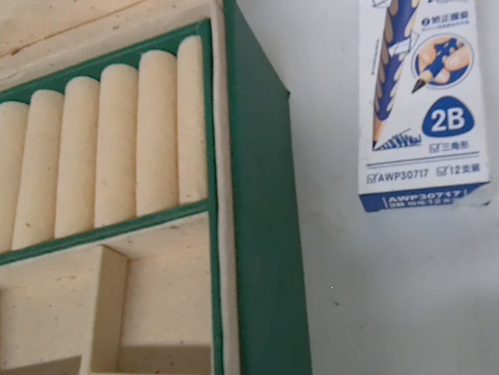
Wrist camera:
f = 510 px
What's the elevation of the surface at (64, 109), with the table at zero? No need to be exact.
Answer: approx. 6 cm
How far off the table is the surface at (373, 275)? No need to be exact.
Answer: approx. 0 cm
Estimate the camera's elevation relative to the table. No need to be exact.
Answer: approx. 19 cm
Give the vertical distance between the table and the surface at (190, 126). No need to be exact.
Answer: approx. 6 cm
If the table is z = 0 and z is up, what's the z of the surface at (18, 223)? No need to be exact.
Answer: approx. 6 cm
